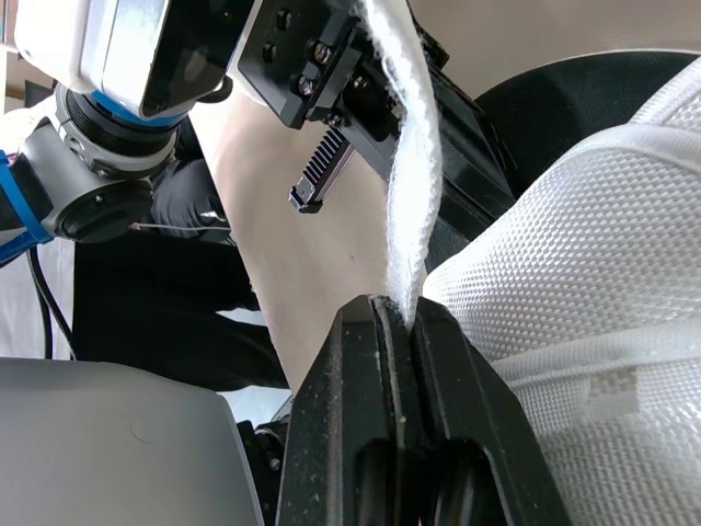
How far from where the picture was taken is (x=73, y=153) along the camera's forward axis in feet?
0.760

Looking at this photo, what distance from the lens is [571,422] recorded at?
75 millimetres

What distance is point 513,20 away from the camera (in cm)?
16.0

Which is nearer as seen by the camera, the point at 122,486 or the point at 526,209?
the point at 526,209

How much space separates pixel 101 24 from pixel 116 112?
0.132 m

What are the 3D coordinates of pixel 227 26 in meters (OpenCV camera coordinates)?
(-0.032, -0.061, 0.110)

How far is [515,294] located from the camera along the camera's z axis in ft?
0.299

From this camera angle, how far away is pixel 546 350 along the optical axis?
0.082 metres

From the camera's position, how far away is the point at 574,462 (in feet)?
0.238

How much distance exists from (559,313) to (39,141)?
10.77 inches

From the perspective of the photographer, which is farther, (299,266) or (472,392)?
(299,266)

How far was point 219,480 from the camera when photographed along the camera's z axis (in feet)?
0.838

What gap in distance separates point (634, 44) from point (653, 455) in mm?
120

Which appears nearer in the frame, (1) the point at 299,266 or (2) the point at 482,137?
(2) the point at 482,137

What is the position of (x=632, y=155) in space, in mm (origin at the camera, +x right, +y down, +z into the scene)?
(56, -22, 85)

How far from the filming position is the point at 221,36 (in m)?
0.111

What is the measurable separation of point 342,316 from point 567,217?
52mm
